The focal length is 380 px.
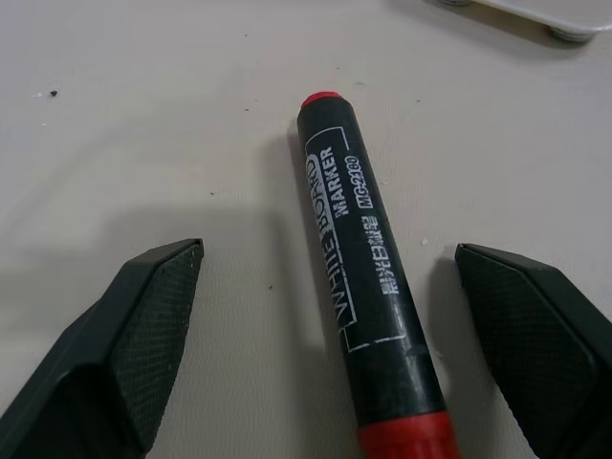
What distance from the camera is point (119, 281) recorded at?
6.9 cm

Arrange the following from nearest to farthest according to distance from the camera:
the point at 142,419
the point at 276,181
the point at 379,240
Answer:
the point at 142,419, the point at 379,240, the point at 276,181

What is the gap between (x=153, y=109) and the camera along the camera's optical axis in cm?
13.5

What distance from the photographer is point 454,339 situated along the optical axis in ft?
0.31

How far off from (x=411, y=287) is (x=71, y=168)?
11.2 centimetres

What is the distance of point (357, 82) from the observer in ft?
0.46

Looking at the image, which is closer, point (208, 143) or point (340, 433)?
point (340, 433)

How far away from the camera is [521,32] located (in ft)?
0.51

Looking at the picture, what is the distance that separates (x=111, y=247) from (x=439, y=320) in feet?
0.30

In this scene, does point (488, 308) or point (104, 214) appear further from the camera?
point (104, 214)

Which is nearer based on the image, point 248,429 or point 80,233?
point 248,429

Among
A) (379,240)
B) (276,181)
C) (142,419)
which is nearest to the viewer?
(142,419)

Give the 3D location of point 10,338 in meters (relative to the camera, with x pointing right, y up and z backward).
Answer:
(-0.076, -0.027, -0.095)

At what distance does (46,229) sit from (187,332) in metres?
0.06

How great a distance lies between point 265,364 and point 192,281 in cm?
2.7

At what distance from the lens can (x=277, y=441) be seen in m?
0.08

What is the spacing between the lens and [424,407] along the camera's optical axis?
0.07 meters

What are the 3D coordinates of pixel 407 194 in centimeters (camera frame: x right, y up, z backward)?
(3.1, 1.1, -11.6)

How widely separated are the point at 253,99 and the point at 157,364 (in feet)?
0.33

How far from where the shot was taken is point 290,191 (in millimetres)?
117

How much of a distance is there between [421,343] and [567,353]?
0.03 meters

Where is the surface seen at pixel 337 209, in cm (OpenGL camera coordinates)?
(0.8, 0.5, -9.4)

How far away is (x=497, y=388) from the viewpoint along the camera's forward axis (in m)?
0.09
